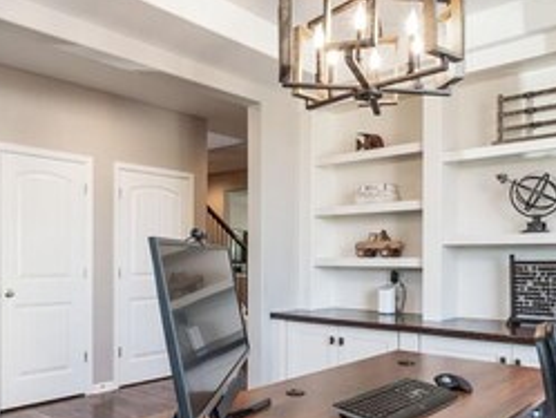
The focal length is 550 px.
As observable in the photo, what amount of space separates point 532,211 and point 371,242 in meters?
1.11

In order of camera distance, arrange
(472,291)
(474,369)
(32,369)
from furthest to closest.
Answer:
(32,369), (472,291), (474,369)

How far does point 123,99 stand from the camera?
5185mm

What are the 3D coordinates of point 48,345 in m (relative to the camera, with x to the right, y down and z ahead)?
(-1.89, 1.14, 4.51)

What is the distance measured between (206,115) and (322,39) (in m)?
4.11

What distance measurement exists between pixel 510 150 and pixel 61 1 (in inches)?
102

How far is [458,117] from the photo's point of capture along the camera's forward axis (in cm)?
376

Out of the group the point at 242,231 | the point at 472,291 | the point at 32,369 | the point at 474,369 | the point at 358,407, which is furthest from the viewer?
the point at 242,231

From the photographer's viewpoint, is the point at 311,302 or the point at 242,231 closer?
the point at 311,302

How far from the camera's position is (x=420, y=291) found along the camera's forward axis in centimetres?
393

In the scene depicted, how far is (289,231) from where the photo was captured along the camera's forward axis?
424 centimetres

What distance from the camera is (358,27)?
5.69ft

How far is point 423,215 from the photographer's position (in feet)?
12.2

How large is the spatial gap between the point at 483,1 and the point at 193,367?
2882 mm

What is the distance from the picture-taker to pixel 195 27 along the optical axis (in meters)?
3.14

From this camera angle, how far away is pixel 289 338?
3.98 m

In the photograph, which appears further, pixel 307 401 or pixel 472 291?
pixel 472 291

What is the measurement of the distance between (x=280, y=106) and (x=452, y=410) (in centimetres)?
307

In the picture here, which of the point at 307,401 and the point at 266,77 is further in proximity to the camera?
the point at 266,77

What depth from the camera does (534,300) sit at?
3.24 metres

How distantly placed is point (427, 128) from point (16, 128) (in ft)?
10.4

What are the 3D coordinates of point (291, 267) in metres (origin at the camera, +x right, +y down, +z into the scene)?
(0.11, 0.47, 4.24)

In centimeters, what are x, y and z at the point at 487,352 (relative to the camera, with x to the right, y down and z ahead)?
(115, 79, 295)
